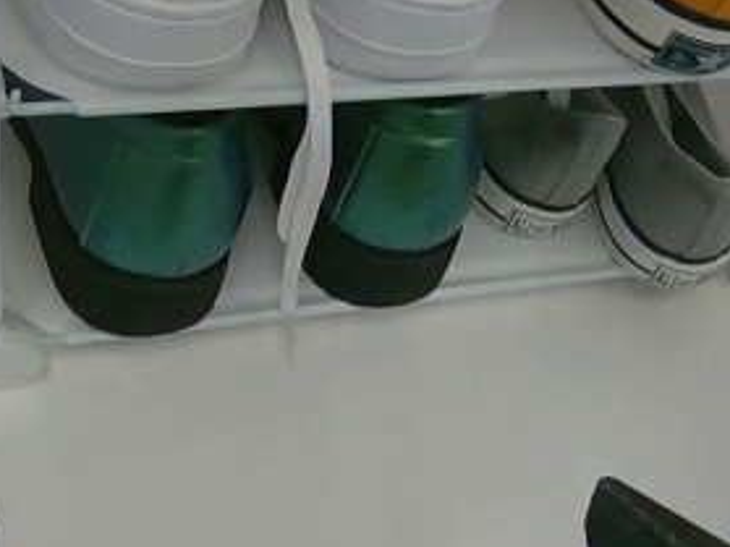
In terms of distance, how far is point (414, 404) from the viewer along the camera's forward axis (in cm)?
47.3

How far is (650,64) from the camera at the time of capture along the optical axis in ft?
1.331

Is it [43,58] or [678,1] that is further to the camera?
[678,1]

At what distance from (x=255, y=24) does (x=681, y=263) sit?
0.278 metres

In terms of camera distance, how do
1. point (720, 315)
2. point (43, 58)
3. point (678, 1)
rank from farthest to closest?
point (720, 315)
point (678, 1)
point (43, 58)

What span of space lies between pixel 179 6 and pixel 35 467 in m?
0.202

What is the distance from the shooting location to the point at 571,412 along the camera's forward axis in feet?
1.622

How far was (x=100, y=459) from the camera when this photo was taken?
41.3cm

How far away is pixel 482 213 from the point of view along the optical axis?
1.734 ft

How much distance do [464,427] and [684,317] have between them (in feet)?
0.499

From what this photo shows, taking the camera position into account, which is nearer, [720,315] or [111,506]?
[111,506]

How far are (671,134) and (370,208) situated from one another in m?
0.165

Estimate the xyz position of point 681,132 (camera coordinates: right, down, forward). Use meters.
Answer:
(0.150, -0.066, 0.510)

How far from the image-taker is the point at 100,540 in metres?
0.393

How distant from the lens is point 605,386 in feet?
1.673

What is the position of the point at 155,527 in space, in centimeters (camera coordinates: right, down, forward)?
(-8.5, 10.3, 40.3)

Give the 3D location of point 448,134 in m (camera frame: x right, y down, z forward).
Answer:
(0.033, -0.055, 0.423)

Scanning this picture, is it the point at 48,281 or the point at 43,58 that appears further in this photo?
the point at 48,281

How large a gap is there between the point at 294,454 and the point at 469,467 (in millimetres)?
81

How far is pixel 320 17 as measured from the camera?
0.345 m

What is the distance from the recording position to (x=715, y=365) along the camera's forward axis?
0.538 meters

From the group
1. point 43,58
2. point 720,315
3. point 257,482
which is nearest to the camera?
point 43,58

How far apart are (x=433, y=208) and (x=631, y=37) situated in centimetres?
10.3
